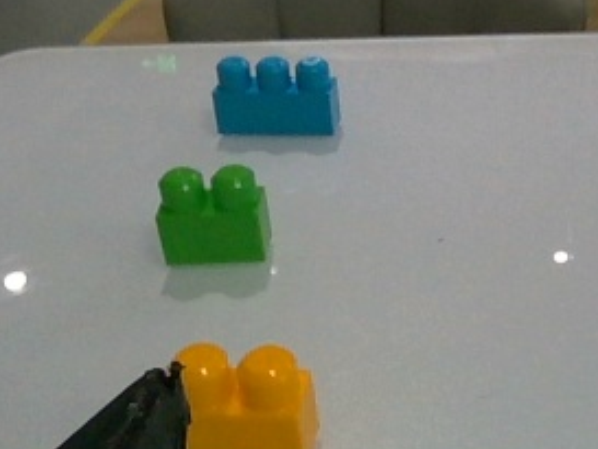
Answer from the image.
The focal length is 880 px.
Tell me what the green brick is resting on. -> The green brick is resting on a glossy white surface.
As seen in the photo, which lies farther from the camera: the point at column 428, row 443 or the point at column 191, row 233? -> The point at column 191, row 233 is the more distant one.
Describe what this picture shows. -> Several colourful plastic toy bricks stand on a shiny white surface, with part of a dark gripper visible at the lower left.
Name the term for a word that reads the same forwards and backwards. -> A palindrome
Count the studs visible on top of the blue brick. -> Three studs
